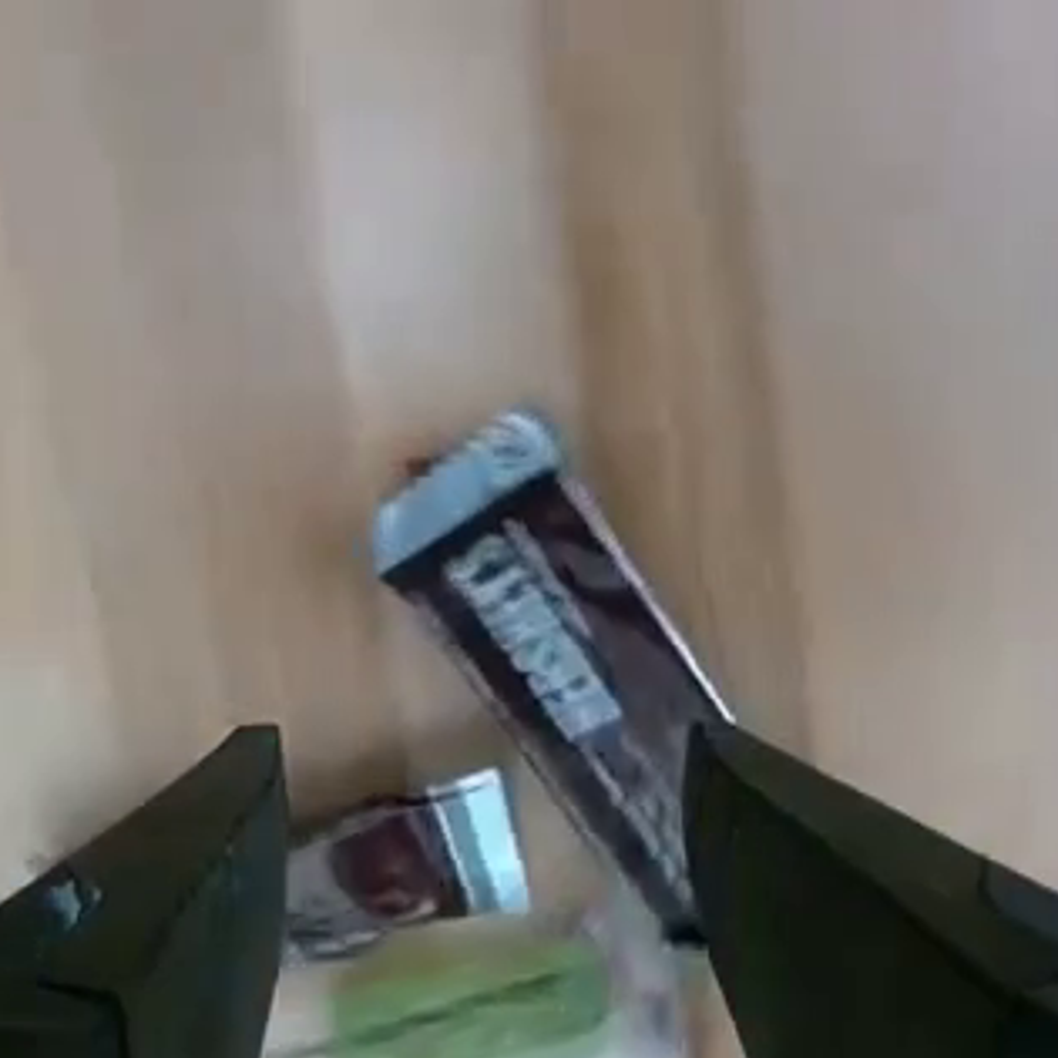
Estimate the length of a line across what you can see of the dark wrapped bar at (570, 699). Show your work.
Real size ≈ 2.6 cm
Opposite edges: (518, 739), (669, 626)
Size in pixels = sqrt((669 - 518)^2 + (739 - 626)^2) = 189 px
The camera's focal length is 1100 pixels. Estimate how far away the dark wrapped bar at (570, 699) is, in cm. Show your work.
Depth = focal length * real size / size in pixels = 1100 * 2.6 / 189 = 15.1 cm
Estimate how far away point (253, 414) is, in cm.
15.5
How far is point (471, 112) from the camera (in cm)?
14.2
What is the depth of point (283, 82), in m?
0.144
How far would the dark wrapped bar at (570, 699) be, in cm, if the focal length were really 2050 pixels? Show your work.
Depth = focal length * real size / size in pixels = 2050 * 2.6 / 189 = 28.2 cm
